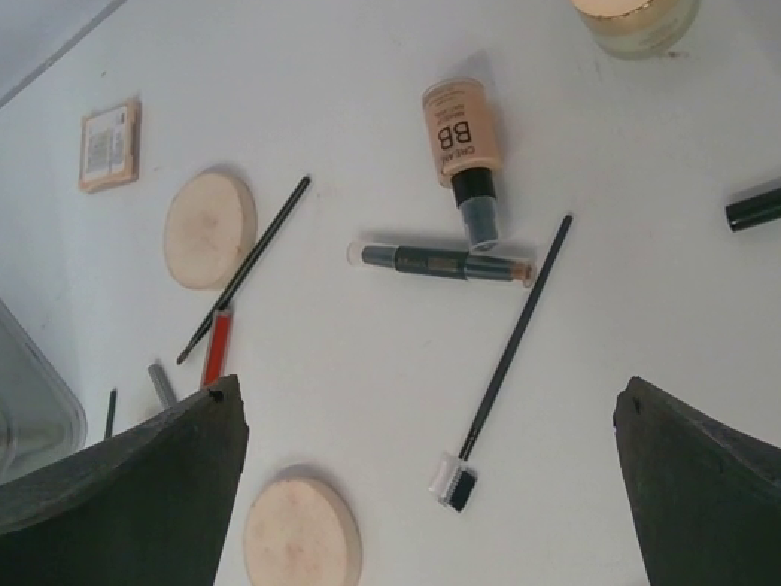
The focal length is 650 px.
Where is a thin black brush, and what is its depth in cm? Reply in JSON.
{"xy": [452, 486], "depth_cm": 36.3}
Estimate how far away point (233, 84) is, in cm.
49.4
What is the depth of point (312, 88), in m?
0.450
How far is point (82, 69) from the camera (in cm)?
60.7
